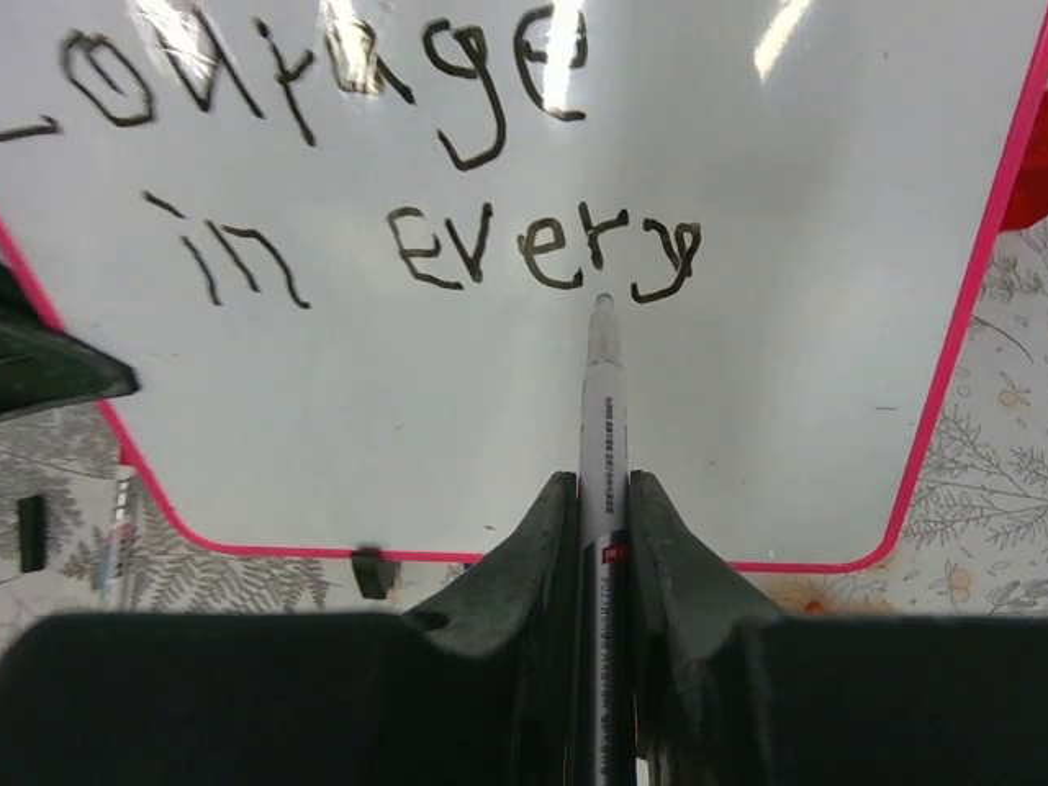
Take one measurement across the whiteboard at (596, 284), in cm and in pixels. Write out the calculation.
Physical size: about 35.1 cm
Endpoints: (25, 284), (975, 284)
Size in the image = 975 - 25 = 950 px
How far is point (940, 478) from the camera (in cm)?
36.7
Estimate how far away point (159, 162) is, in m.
0.234
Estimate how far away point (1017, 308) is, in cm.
37.1
